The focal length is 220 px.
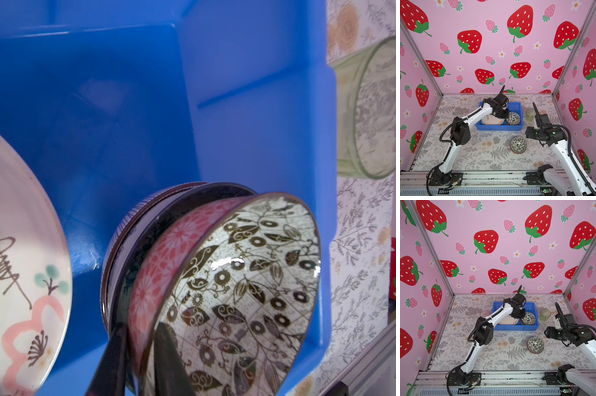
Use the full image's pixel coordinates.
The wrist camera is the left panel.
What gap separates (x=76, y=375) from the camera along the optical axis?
145 mm

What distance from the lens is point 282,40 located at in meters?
0.126

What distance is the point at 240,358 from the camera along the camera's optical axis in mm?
149

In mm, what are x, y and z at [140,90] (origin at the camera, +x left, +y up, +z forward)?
(44, 75, 164)

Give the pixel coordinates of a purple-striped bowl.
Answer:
[133,219]

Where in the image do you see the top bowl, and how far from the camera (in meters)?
(239, 292), 0.160 meters

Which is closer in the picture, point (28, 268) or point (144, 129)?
point (28, 268)

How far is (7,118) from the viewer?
114 mm

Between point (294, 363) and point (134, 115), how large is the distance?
190mm

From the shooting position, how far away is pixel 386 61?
0.572ft

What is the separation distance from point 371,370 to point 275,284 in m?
0.495

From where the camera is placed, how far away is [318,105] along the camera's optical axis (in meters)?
0.128

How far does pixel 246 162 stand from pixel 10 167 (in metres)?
0.141

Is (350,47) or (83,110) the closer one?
(83,110)

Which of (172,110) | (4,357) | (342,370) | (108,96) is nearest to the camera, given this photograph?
(4,357)

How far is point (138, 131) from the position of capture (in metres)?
0.166

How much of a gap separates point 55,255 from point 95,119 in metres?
0.092

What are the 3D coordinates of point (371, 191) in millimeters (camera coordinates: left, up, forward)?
(-246, 7, 405)

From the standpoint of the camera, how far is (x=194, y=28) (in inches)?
6.39
